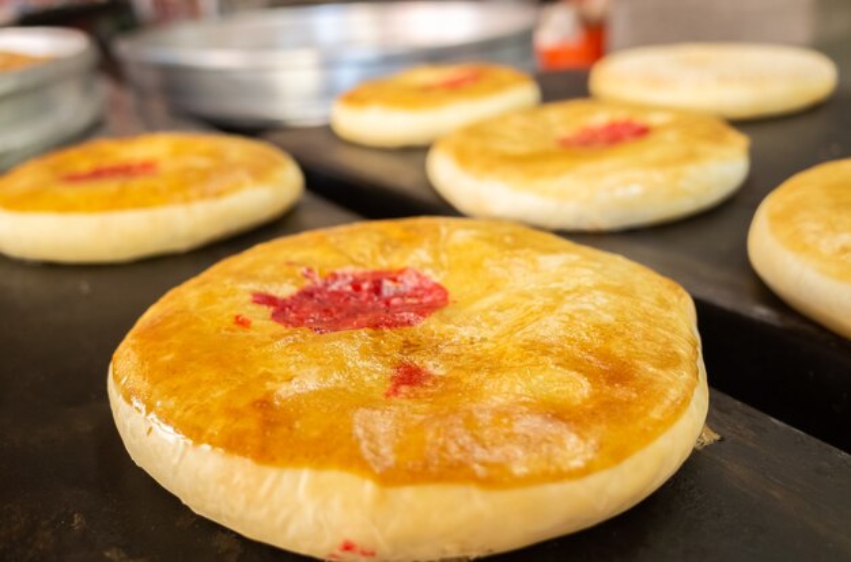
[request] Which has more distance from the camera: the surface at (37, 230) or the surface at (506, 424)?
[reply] surface at (37, 230)
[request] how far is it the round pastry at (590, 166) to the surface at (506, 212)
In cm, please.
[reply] 4.4
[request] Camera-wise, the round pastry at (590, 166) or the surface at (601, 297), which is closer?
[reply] surface at (601, 297)
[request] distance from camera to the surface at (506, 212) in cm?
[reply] 57.3
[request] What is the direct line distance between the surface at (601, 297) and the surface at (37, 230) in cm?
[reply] 27.1
